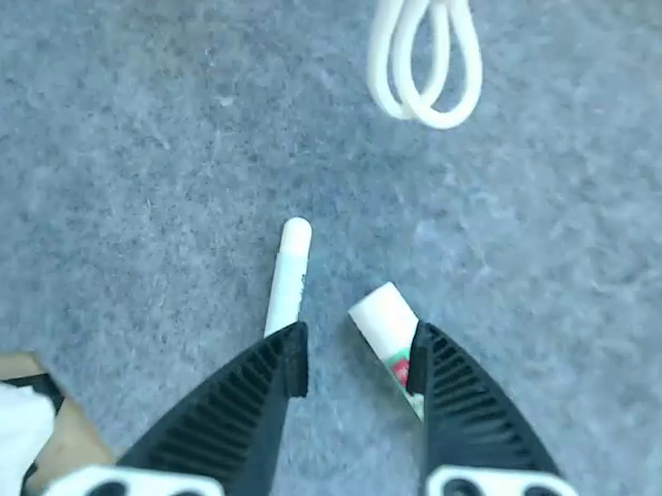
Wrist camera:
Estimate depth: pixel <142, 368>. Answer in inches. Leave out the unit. 7.3
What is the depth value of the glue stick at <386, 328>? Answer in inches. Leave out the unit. 6.6
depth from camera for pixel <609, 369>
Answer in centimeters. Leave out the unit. 17.4
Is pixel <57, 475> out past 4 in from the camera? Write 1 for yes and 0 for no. 1
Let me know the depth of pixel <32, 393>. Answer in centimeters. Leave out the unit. 18.1
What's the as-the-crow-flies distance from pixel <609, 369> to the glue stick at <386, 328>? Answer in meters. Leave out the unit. 0.086
